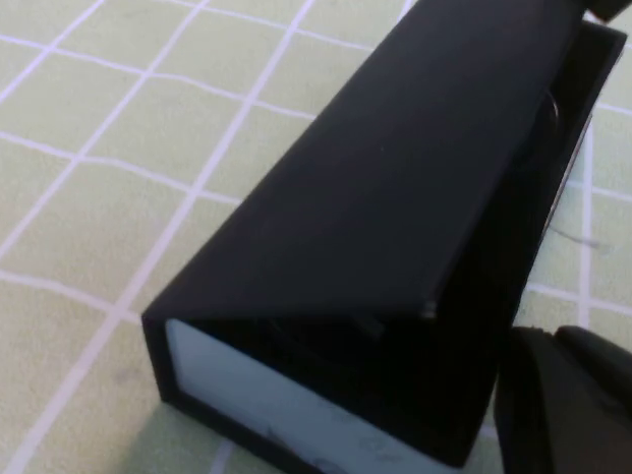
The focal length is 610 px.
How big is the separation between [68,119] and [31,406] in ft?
0.337

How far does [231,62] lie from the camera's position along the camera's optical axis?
23.3 cm

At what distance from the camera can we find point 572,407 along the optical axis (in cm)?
8.9

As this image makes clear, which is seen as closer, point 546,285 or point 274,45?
point 546,285

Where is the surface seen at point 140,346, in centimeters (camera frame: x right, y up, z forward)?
(-4.4, -2.8, 15.6)

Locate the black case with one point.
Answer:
(398,196)

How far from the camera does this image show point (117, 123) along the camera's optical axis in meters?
0.207

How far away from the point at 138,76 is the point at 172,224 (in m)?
0.072

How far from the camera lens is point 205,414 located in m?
0.139

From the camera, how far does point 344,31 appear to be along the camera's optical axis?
0.252 m

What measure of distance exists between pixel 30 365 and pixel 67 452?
0.025m

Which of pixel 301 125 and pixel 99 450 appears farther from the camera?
pixel 301 125

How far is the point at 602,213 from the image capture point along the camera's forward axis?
19.8 cm

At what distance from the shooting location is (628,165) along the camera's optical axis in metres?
0.211

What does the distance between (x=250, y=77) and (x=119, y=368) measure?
122mm

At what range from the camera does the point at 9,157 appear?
0.637ft

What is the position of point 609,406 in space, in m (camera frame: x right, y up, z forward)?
(0.042, -0.024, 0.088)
